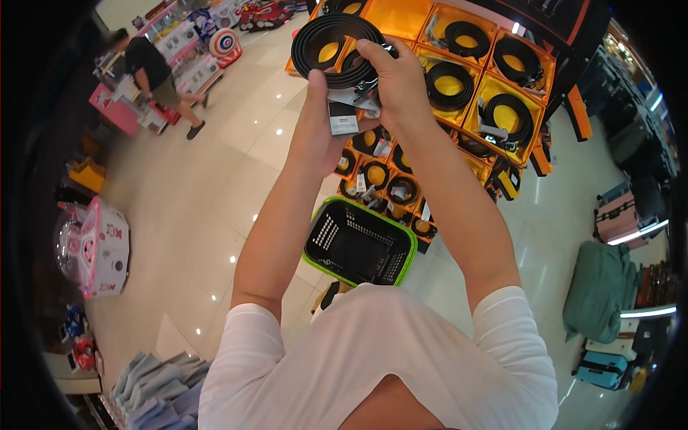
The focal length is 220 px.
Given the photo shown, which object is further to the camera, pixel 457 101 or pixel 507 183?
pixel 507 183

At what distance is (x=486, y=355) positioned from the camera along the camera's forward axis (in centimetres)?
18.1

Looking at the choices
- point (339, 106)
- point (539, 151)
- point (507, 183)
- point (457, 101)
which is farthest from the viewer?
point (507, 183)

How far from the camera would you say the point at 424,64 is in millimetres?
369

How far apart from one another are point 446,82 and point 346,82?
1.021ft

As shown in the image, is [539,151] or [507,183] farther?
[507,183]

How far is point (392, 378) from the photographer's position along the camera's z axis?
191mm

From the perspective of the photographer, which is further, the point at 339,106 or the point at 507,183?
the point at 507,183

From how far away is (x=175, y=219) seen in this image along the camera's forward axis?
1908 millimetres

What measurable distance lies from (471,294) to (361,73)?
1.031 feet

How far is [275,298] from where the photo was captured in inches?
12.29

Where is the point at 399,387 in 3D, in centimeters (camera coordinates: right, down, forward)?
(5.0, 17.3, 18.3)

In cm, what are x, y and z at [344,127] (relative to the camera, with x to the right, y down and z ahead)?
(-1.0, -12.7, 26.9)

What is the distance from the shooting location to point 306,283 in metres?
1.435

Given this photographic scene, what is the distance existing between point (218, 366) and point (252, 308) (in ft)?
0.324

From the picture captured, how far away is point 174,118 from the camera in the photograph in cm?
191.8

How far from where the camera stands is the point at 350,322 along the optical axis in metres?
0.320

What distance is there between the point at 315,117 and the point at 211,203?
1948 mm

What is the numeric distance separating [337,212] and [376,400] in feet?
3.540

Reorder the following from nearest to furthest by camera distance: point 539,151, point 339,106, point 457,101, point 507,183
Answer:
point 339,106 < point 457,101 < point 539,151 < point 507,183

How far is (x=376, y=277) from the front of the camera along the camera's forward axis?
4.441 feet

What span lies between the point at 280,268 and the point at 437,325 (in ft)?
0.817

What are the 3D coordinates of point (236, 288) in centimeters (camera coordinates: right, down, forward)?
(-17.6, 9.8, 29.2)
